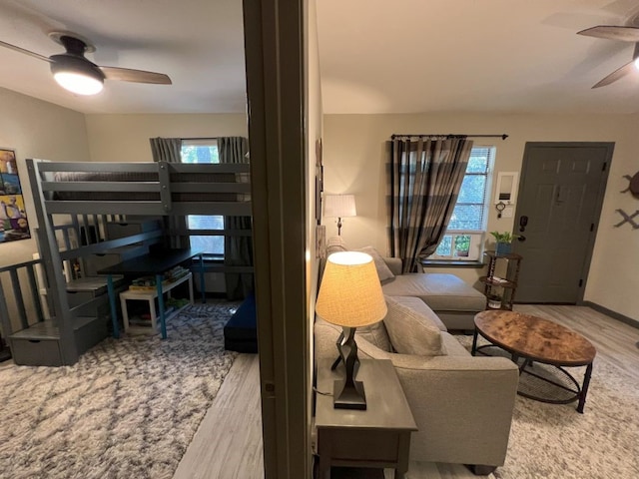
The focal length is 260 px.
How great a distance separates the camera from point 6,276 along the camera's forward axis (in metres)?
2.51

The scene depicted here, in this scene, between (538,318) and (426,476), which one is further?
(538,318)

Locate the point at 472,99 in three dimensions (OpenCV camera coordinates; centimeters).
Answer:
(162, -148, 274)

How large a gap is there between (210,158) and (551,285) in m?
4.88

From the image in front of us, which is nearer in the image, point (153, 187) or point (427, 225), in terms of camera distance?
point (153, 187)

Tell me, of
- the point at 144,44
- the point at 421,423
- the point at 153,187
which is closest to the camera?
the point at 421,423

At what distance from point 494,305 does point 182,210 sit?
3656 mm

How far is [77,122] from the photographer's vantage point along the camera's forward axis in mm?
3229

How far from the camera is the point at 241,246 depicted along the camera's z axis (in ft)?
11.4

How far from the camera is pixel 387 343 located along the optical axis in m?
1.70

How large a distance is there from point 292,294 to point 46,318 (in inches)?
134

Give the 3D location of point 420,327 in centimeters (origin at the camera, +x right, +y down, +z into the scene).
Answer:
(55, 48, 140)

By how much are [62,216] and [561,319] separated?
602cm

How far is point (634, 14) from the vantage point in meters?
1.48

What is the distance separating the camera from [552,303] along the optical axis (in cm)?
354

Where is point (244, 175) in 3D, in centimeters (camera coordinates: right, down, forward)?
(-68, -58, 236)

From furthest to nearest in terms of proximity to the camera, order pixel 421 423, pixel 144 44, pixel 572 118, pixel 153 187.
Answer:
pixel 572 118 → pixel 153 187 → pixel 144 44 → pixel 421 423

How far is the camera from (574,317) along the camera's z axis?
317 cm

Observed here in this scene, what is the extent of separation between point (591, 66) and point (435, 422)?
2852 mm

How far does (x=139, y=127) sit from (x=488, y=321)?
14.6 feet

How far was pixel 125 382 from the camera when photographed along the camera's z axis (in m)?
2.11

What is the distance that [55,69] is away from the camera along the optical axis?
1.67 m
